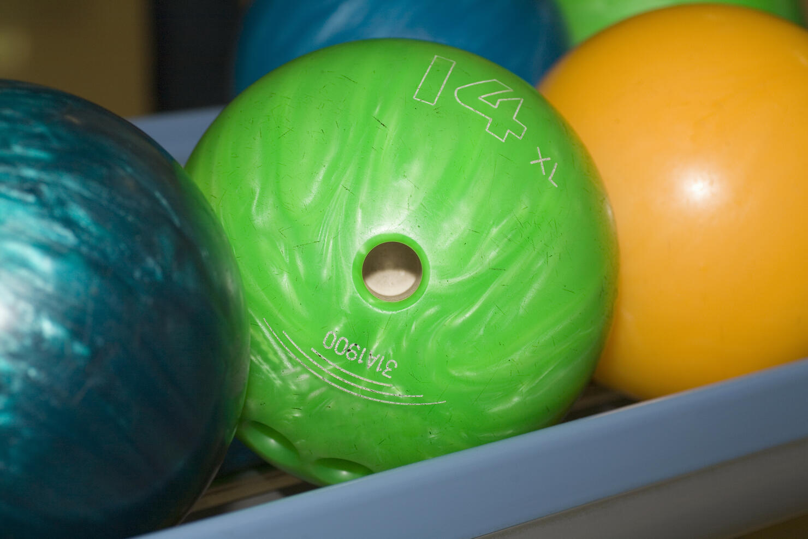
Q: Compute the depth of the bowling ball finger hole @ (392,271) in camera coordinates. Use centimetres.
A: approx. 60.6 cm
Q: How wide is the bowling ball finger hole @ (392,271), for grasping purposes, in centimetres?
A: approx. 2.9 cm
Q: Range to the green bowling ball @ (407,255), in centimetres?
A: approx. 61.3 cm
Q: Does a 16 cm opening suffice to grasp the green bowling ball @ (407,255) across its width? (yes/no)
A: no
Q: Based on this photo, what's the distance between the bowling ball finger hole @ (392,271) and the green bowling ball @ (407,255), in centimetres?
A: approx. 1.3 cm
